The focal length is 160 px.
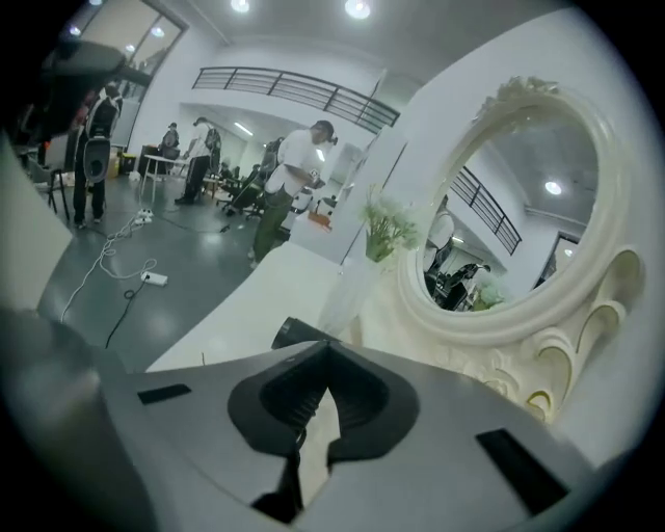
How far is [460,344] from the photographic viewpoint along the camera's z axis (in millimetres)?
181

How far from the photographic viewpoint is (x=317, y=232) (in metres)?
1.562

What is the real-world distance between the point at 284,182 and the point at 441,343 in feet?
5.399

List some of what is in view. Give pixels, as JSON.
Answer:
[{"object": "thin dark cord", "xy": [302, 433]}]

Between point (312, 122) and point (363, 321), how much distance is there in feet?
14.079

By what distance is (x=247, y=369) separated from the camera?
6.2 cm

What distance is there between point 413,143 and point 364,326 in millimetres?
1490

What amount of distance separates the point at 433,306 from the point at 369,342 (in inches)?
5.86

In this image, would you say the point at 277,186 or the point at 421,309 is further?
the point at 277,186

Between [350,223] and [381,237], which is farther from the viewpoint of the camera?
[350,223]

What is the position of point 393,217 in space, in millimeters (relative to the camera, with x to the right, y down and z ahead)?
(103, -74, 240)

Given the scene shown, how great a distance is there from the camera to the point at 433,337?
0.232m

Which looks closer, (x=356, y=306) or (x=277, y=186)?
(x=356, y=306)

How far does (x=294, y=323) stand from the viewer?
0.238 meters

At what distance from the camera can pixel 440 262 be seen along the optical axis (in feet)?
4.960

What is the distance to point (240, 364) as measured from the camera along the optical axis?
0.065 m

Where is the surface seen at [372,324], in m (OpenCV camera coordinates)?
(0.089, 0.131, 0.311)

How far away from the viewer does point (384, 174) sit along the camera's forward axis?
131.7 centimetres
